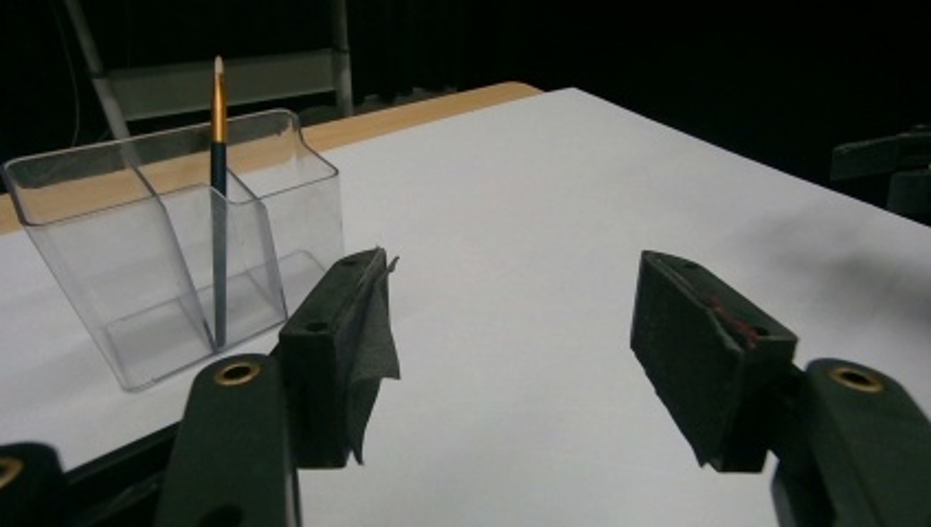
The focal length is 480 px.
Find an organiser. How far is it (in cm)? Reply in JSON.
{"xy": [124, 214], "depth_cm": 18.8}
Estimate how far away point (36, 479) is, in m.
0.05
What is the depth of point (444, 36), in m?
2.43
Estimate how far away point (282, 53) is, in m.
1.65
